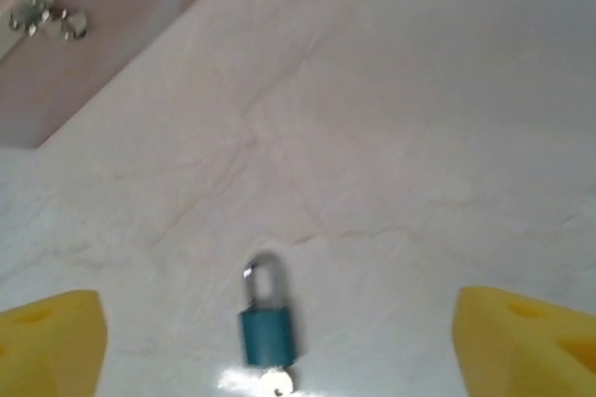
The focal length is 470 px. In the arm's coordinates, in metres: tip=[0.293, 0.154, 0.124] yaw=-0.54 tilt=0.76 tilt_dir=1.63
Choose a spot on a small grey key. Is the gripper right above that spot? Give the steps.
Small grey key: at (279, 389)
Going straight down, the gripper lands at: (412, 255)
Gap right in the image ≈ -0.062 m
Gap up in the image ≈ -0.062 m
Image right, in the arm's axes = (cos(yaw), sin(yaw)) = (cos(-0.54), sin(-0.54)) = (0.858, -0.514)
Image up, in the arm's axes = (-sin(yaw), cos(yaw)) = (0.514, 0.858)
Move = gap right × image right + gap up × image up = -0.062 × (0.858, -0.514) + (-0.062) × (0.514, 0.858) = (-0.085, -0.021) m
Target = tip + move = (0.293, 0.154) + (-0.085, -0.021) = (0.208, 0.133) m
Length of the move = √((-0.085)² + (-0.021)²) = 0.088 m
Lined up (within 0.02 m)? 0.088 ≥ 0.02, so no
